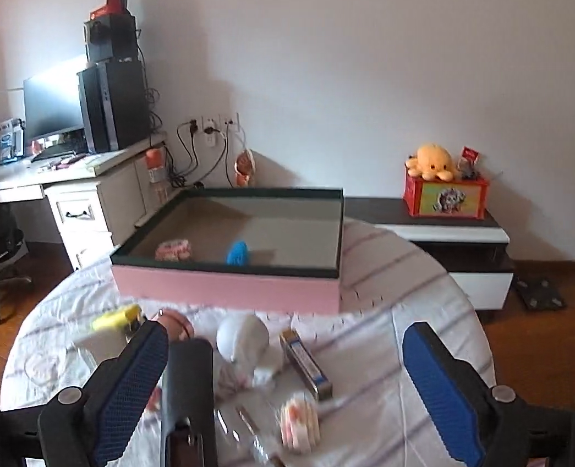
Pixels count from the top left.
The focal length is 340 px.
### Point (x=148, y=352) and point (x=184, y=137): which of them is farther from the lens?
A. point (x=184, y=137)
B. point (x=148, y=352)
A.

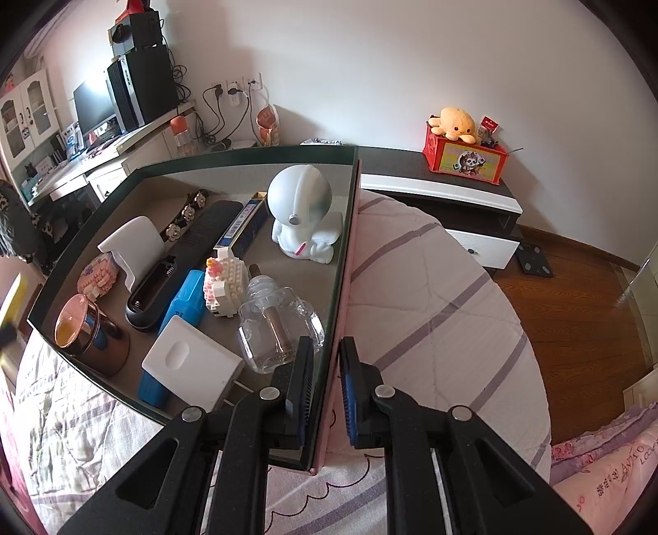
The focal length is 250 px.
### Point (x=241, y=163) and point (x=518, y=229): which of them is farther from the lens?
A. point (x=241, y=163)
B. point (x=518, y=229)
B.

